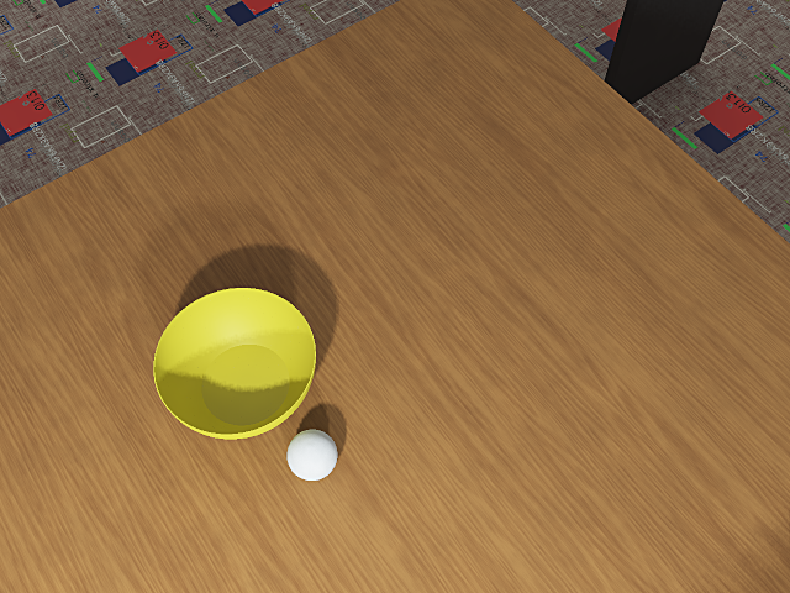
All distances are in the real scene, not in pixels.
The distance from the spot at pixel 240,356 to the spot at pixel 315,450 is 18 centimetres.
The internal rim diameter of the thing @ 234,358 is 18 centimetres.
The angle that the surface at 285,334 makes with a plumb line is 34 degrees.
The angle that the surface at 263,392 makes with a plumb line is 90 degrees.
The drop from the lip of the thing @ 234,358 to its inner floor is 7 centimetres.
